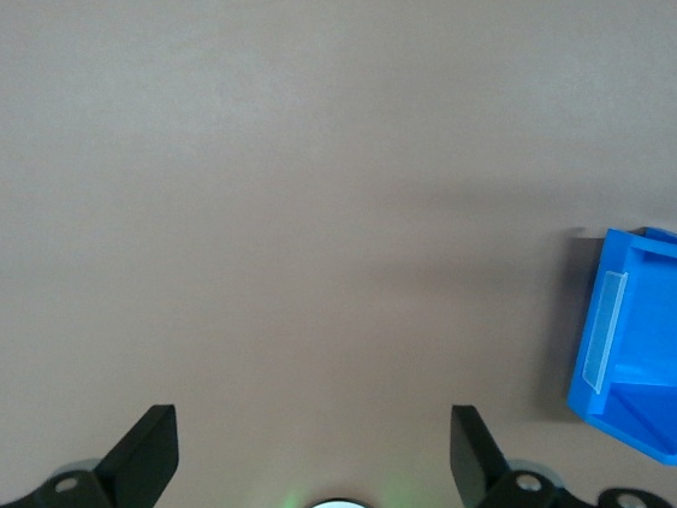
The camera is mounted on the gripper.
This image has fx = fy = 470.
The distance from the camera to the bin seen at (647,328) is 62.2cm.
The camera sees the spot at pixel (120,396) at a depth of 67.8cm.
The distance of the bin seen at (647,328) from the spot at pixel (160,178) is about 67.6cm.
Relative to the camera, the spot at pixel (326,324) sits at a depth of 63.6cm.
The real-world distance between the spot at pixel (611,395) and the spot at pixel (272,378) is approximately 47.0cm.
